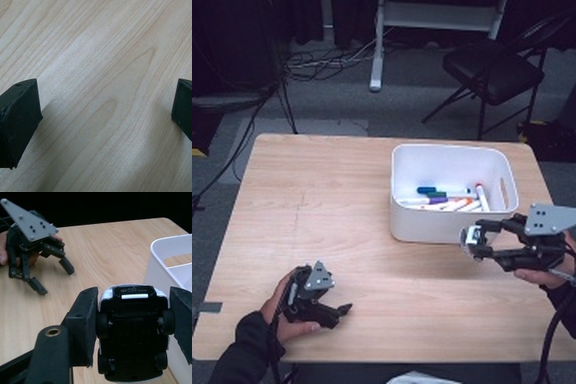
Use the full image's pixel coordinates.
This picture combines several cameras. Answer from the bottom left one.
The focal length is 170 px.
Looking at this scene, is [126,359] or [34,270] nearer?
[126,359]

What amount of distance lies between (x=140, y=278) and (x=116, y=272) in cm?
5.9

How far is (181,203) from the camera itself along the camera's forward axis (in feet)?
4.584

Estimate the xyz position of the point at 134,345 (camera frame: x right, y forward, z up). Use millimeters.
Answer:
(21, 92, -31)

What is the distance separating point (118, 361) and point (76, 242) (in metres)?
0.453

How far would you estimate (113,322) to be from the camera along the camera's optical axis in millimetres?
91

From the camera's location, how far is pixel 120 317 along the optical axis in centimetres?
9.0

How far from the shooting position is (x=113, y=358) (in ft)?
0.314

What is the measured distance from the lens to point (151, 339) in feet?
0.299

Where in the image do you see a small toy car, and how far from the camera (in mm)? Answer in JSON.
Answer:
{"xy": [131, 332], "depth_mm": 91}

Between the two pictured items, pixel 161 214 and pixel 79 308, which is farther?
pixel 161 214

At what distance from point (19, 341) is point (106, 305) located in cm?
25.1

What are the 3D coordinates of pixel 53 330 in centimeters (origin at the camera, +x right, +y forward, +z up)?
(-1.6, 7.0, -1.7)

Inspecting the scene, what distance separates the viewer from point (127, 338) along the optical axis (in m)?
0.092

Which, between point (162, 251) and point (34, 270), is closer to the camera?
point (162, 251)

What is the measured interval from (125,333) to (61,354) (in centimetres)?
4.3

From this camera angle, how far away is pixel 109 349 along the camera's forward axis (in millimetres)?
95

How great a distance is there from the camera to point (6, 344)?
292mm
